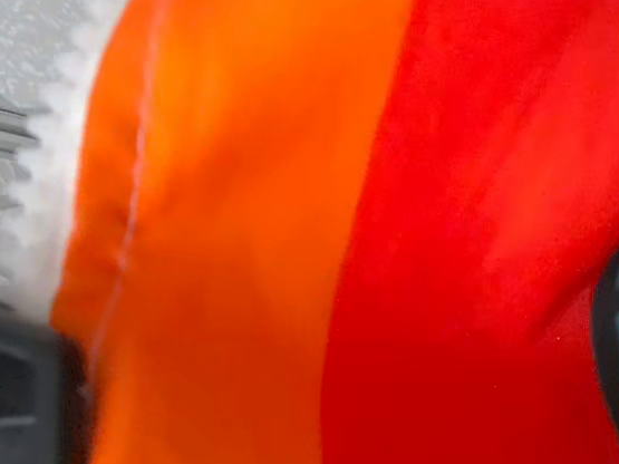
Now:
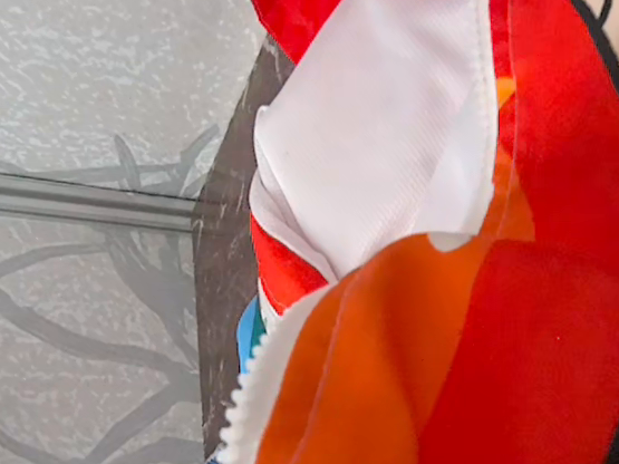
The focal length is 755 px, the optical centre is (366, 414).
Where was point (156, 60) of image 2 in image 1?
out of view
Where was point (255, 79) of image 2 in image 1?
out of view
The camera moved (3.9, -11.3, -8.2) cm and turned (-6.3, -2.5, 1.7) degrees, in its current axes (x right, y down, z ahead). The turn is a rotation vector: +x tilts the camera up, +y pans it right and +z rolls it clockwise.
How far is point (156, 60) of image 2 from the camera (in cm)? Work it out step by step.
Same point in image 1: out of view, so can't triangulate
Estimated depth: about 68.6 cm
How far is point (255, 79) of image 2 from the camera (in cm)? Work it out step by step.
Same point in image 1: out of view, so can't triangulate
Estimated depth: about 63.3 cm
